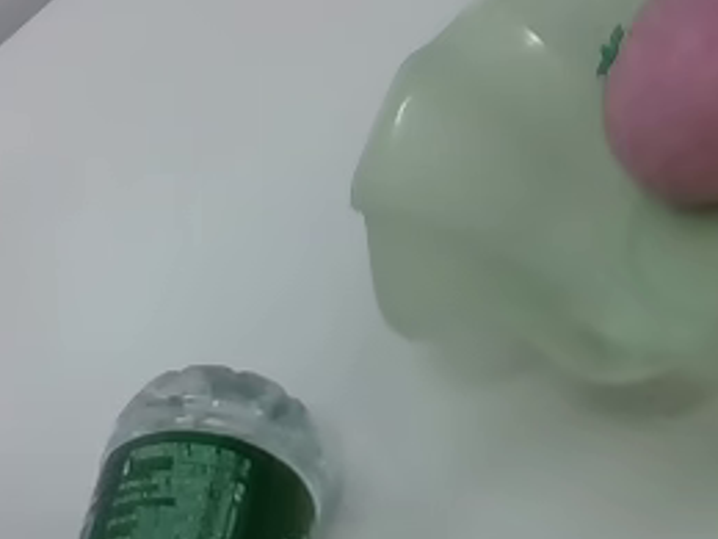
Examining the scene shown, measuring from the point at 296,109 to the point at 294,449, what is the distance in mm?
237

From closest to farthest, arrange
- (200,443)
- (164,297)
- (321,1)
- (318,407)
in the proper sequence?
(200,443)
(318,407)
(164,297)
(321,1)

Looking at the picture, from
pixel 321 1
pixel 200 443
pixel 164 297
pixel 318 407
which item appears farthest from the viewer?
pixel 321 1

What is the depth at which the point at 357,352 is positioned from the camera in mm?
519

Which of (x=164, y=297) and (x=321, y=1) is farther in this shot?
(x=321, y=1)

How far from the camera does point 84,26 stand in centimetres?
81.7

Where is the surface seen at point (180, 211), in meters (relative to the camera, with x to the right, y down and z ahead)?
(-0.066, -0.021, 0.641)

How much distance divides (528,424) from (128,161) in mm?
290

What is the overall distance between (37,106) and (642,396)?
0.419 meters

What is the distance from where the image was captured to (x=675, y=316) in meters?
0.450

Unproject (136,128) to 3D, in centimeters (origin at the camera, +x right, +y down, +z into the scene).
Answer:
(-9.1, -5.8, 71.1)

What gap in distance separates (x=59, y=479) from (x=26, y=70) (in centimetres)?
31.0

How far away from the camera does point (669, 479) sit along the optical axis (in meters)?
0.411

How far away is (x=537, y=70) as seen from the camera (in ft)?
1.683

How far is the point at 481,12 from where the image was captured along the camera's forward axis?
1.706ft

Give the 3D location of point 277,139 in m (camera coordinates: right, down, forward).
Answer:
(-0.030, -0.049, 0.642)

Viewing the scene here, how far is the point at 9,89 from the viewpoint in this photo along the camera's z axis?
0.808 meters

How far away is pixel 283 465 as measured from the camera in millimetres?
434

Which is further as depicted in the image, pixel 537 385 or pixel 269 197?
pixel 269 197

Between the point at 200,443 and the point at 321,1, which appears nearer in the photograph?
the point at 200,443

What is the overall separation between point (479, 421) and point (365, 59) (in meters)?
0.224

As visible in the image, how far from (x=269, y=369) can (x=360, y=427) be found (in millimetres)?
56

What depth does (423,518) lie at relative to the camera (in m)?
0.450
